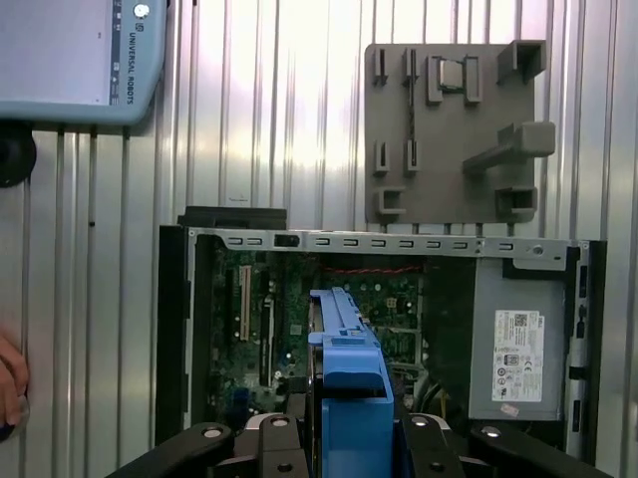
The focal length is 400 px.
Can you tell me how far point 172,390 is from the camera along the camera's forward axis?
1.025 ft

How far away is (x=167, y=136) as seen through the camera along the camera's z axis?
48.3 centimetres

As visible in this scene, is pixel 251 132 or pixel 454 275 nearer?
pixel 454 275

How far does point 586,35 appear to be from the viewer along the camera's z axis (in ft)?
1.601

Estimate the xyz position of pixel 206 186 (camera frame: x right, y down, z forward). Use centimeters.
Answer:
(-13.6, -7.2, 48.5)

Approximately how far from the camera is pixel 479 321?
0.332m

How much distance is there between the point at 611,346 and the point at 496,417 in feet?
0.893

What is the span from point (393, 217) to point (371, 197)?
3.6 cm

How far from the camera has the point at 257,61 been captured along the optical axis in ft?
1.584

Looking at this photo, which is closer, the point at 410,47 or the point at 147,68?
the point at 147,68

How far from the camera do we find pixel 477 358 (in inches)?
13.08

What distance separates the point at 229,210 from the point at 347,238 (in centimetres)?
10.8

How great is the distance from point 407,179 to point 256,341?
0.265 metres

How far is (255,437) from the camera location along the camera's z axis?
0.111 meters

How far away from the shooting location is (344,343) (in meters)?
0.139

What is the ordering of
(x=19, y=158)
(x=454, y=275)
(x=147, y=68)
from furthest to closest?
(x=19, y=158)
(x=147, y=68)
(x=454, y=275)

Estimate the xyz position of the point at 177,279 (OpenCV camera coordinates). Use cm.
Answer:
(-11.0, 2.7, 31.2)

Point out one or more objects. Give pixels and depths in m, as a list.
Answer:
- grey metal box (518,289): 0.331 m
